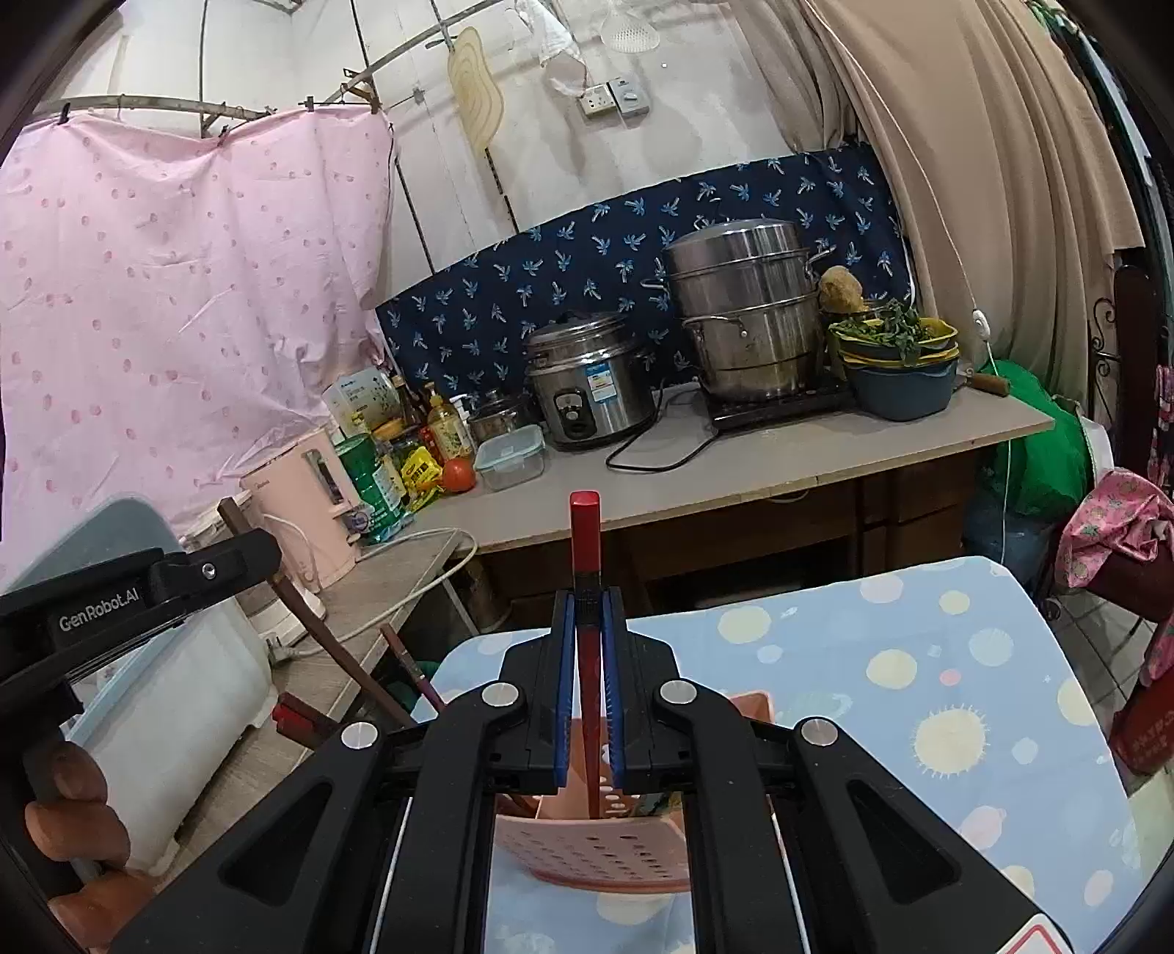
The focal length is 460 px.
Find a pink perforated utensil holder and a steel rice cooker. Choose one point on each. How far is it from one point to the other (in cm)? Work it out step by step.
Pink perforated utensil holder: at (617, 853), depth ~ 18.4 cm
Steel rice cooker: at (585, 365), depth ~ 86.7 cm
Offset across the image ~ 43.9 cm
Depth offset = 86.7 - 18.4 = 68.3 cm
Total distance = sqrt(offset across the image**2 + depth offset**2) = sqrt(43.9**2 + 68.3**2) = 81.2 cm
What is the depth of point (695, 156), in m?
0.94
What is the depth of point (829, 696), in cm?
31.3
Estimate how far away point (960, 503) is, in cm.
66.4
